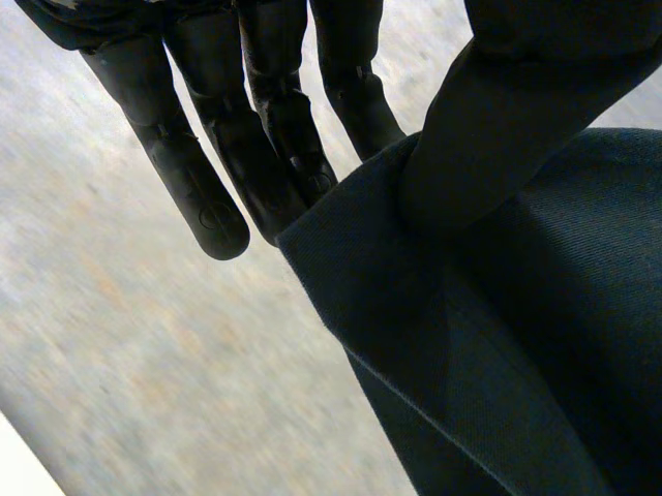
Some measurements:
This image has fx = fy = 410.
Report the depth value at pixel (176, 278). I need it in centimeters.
approx. 66.6 centimeters

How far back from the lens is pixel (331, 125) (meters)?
approx. 0.747 meters

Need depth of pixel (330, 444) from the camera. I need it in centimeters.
approx. 65.8 centimeters

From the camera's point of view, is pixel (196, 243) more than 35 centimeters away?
yep

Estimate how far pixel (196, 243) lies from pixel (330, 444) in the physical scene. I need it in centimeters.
approx. 39.9 centimeters

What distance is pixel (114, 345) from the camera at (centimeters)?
approx. 63.6 centimeters

